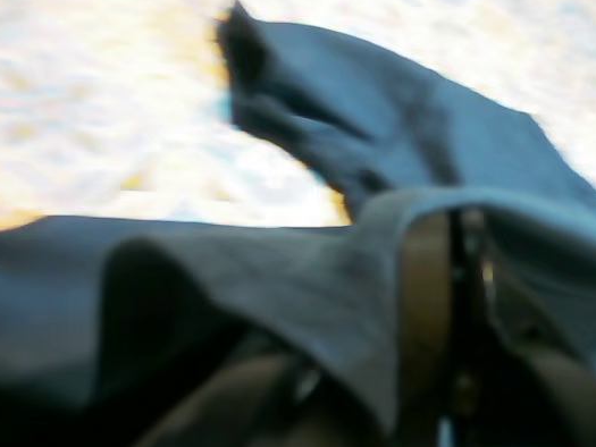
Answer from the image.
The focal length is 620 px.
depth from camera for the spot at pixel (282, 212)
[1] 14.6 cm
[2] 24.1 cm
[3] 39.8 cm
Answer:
[3]
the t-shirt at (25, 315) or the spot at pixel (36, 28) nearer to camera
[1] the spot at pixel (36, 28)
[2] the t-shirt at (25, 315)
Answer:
[2]
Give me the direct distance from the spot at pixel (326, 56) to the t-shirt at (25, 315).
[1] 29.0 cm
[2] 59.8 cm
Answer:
[1]
